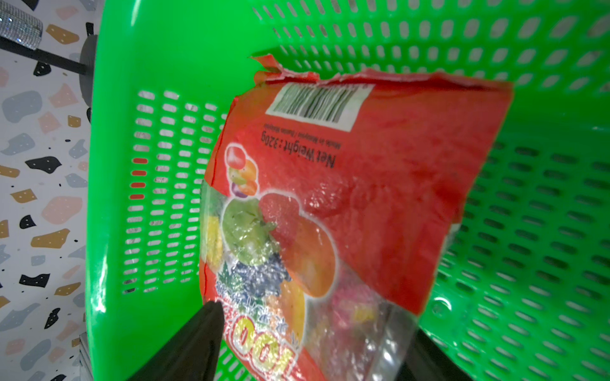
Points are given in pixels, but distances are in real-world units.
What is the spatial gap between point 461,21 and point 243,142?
3.71 inches

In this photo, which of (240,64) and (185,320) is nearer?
(240,64)

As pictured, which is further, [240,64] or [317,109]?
[240,64]

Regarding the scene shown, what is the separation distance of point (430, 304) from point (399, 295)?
6.2 cm

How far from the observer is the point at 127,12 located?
96 mm

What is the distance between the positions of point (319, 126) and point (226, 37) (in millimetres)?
71

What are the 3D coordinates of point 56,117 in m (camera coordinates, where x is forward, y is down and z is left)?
(0.400, -0.126, 0.459)

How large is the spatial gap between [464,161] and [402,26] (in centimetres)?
5.1

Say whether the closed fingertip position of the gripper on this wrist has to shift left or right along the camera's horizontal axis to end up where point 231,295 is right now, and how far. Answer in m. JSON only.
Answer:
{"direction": "left", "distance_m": 0.040}

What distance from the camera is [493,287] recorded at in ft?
0.329

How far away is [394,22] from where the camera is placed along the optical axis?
0.252 feet

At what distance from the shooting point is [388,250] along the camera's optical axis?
72 millimetres

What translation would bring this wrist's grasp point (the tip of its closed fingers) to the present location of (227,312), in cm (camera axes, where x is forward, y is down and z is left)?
(3.1, 1.7, 4.4)

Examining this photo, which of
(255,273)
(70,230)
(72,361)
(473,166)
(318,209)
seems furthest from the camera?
(72,361)

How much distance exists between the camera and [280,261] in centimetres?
10.1

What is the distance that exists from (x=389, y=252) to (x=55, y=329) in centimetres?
78.1

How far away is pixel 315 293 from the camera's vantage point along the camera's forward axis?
0.299 feet

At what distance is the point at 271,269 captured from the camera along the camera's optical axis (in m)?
0.105

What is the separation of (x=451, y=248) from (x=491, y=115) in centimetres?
7.1

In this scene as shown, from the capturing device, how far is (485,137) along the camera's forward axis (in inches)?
2.37

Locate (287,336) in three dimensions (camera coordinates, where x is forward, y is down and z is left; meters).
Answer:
(0.103, 0.066, 0.006)

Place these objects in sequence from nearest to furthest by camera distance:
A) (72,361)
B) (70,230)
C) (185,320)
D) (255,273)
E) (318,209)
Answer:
(318,209)
(255,273)
(185,320)
(70,230)
(72,361)

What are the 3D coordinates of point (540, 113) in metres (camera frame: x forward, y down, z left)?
(0.083, -0.028, -0.093)

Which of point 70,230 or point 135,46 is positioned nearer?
point 135,46

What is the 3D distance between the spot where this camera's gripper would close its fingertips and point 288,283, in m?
0.013

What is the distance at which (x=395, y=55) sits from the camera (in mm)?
88

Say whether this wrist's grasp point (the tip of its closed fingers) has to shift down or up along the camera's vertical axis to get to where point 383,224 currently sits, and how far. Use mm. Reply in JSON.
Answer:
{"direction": "up", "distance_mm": 40}
